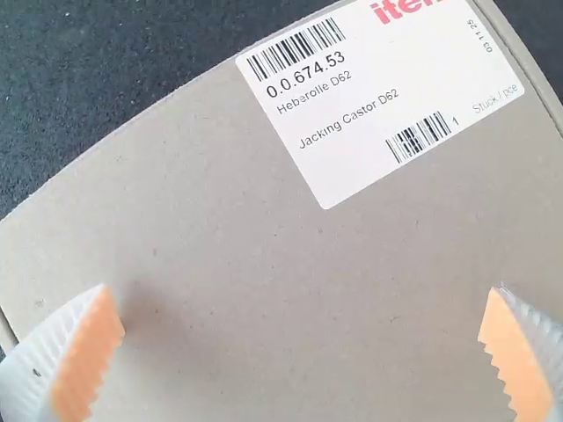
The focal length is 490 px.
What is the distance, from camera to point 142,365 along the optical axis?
0.427 ft

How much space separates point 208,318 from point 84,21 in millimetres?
168

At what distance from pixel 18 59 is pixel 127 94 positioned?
0.245ft

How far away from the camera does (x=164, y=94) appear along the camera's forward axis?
0.20 meters

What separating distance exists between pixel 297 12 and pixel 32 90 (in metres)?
0.14

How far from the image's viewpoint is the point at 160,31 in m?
0.20

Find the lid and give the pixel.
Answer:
(264, 290)

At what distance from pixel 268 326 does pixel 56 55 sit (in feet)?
0.57

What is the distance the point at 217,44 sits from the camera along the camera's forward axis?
0.20m

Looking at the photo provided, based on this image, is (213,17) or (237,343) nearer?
(237,343)

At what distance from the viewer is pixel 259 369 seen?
133 millimetres

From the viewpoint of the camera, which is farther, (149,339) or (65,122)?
(65,122)

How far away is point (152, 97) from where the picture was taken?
0.20m

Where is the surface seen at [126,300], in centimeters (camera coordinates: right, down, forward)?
(-5.1, 2.3, 13.0)

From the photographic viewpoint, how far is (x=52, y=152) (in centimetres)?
19.7

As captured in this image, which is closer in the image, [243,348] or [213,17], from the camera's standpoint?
[243,348]

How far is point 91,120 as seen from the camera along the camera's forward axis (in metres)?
0.20

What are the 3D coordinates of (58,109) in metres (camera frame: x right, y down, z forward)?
(-0.117, -0.053, 0.198)
